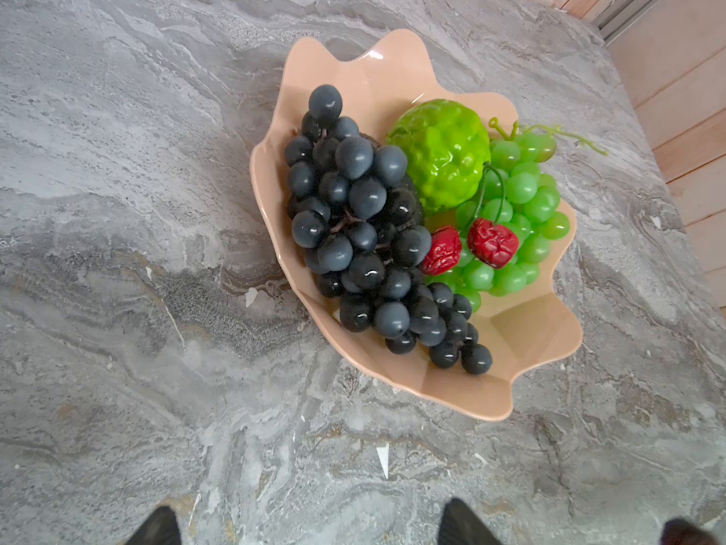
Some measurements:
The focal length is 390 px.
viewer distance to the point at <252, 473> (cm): 20.9
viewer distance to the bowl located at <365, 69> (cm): 29.4
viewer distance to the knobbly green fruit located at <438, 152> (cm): 26.7
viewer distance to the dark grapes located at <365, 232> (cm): 20.5
